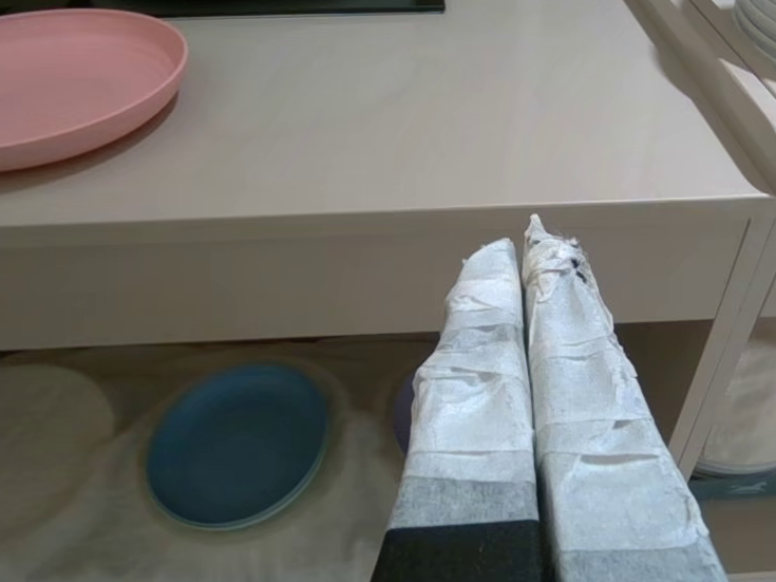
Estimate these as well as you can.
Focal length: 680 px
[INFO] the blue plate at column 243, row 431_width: 19.4 cm
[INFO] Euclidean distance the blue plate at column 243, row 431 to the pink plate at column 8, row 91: 42.4 cm
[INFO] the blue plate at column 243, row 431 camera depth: 75.0 cm
